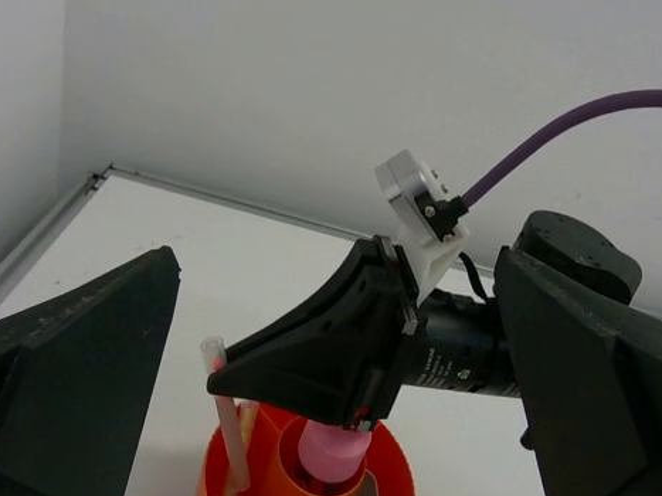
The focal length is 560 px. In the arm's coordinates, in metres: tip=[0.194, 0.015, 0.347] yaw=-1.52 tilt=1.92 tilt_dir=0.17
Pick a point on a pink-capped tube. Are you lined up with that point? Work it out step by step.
Pink-capped tube: pixel (332, 448)
Where the gripper would land, going straight down: below the image
Error right in the image: about 0.056 m
Error up in the image: about 0.101 m
Image right, in the arm's axes = (cos(yaw), sin(yaw)) = (cos(-1.52), sin(-1.52)) = (0.051, -0.999)
Image up, in the arm's axes = (-sin(yaw), cos(yaw)) = (0.999, 0.051)
Move = error right * image right + error up * image up = 0.056 * (0.051, -0.999) + 0.101 * (0.999, 0.051) = (0.104, -0.051) m
New position = tip + move = (0.194, 0.015) + (0.104, -0.051) = (0.298, -0.036) m
Length of the move = sqrt(0.104^2 + (-0.051)^2) = 0.116 m
Lined up (within 0.02 m)? 0.116 >= 0.02, so no
